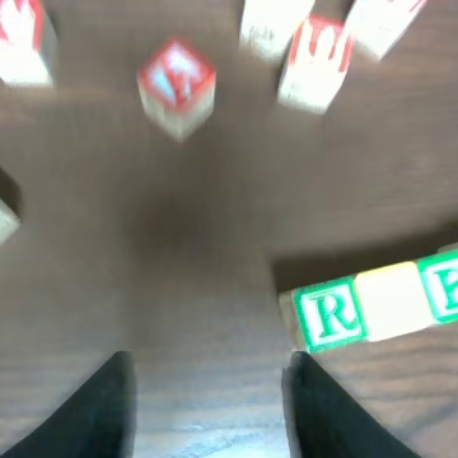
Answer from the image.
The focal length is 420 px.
I'd like to know the width of the yellow block near (391,297). Answer in millimetres. -> 31
